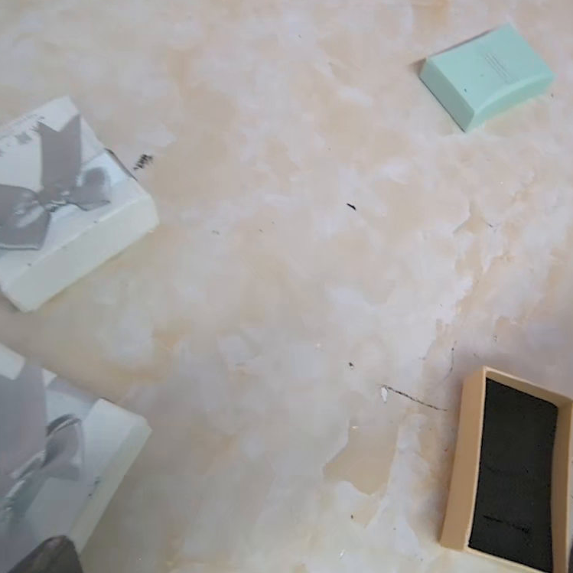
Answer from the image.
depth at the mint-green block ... 342 millimeters.
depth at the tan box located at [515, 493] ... 238 millimeters.
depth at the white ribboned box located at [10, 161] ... 239 millimeters.
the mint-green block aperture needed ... 51 millimeters.
